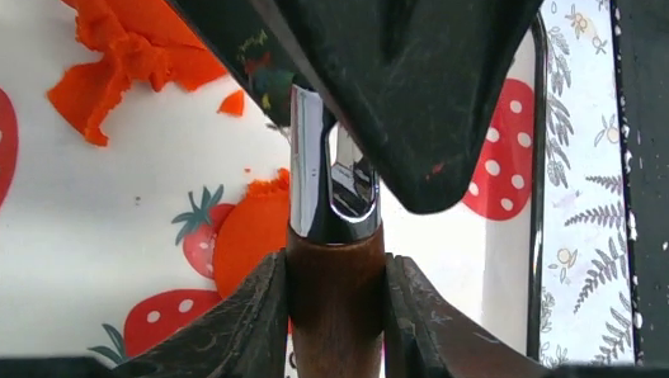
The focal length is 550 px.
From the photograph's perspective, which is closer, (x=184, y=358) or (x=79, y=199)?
(x=184, y=358)

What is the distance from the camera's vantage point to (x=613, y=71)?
0.962 ft

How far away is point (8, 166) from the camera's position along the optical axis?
0.22 meters

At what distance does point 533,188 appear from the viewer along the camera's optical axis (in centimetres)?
25.4

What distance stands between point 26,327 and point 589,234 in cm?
25.8

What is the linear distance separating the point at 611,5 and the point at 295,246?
0.876 ft

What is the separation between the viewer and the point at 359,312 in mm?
130

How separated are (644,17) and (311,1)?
11.92 inches

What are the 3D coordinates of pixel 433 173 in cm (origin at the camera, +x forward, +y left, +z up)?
(9.2, -1.7, 0.3)

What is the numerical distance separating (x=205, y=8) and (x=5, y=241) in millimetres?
148

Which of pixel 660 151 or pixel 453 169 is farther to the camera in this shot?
pixel 660 151

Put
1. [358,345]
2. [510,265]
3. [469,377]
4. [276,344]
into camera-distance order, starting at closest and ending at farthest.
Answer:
[469,377] → [276,344] → [358,345] → [510,265]

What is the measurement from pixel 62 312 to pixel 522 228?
0.662 feet

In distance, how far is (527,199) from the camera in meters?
0.26

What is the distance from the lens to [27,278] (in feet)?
0.70

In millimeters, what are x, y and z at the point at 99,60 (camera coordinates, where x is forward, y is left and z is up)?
(231, 98, 54)

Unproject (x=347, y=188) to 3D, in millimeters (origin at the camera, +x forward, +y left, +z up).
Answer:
(116, -3, 0)

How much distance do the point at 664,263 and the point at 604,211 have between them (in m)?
0.04

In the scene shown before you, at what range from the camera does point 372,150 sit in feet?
0.28

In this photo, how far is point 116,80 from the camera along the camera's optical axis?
0.22m

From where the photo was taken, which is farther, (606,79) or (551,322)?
(606,79)

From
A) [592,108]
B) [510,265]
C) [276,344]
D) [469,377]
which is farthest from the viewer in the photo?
[592,108]

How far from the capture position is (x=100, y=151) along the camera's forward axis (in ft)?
0.74
